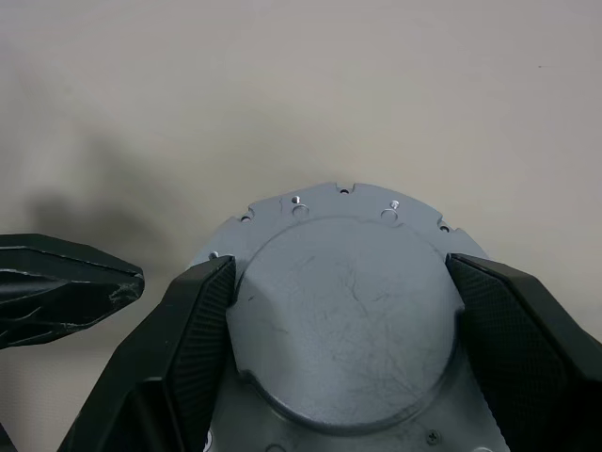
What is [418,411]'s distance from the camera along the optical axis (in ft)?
0.252

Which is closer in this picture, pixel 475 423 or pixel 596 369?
pixel 596 369

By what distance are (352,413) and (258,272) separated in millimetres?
38

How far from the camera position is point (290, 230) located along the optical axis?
99 mm

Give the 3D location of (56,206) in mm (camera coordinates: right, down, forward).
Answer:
(-107, -9, 165)

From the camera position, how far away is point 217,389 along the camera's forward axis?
0.080 metres

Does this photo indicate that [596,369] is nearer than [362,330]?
Yes

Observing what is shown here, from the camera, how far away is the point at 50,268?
0.339 ft

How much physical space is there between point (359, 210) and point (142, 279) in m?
0.068

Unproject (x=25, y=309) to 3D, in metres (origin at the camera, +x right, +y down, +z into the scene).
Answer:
(-0.075, 0.023, 0.101)

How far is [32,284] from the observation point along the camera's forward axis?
0.100 meters

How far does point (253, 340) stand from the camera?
84 mm

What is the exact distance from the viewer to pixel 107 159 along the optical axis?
167 millimetres

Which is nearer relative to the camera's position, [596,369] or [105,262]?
[596,369]

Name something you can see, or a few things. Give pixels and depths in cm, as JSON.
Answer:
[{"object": "lid", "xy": [342, 310], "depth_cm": 8.6}]

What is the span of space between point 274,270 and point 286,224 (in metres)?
0.015

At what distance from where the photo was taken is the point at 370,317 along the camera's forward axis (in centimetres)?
8.5
